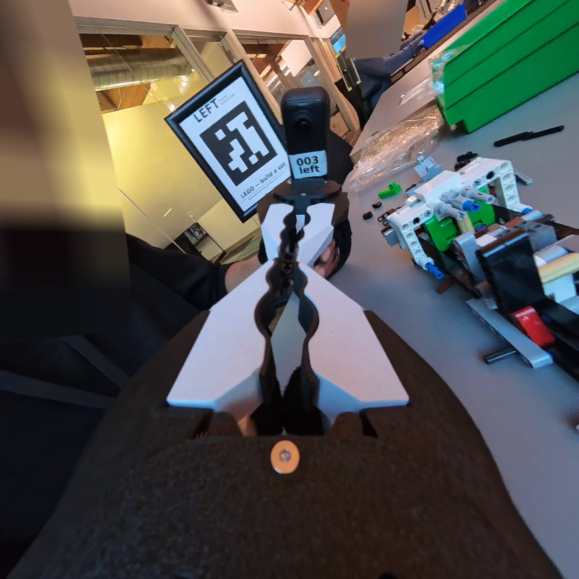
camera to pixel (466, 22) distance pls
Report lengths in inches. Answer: Approximately 69.1 in
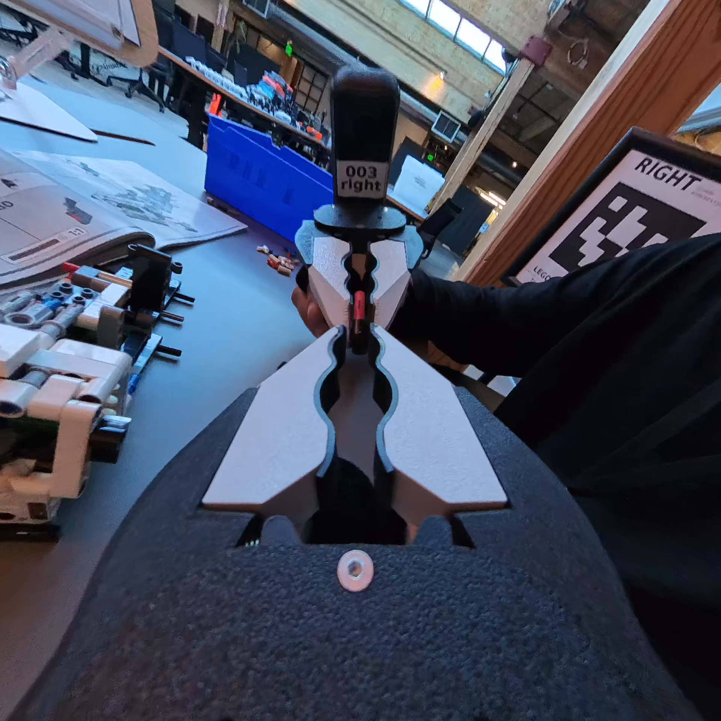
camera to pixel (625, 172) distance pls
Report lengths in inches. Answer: Approximately 20.4 in
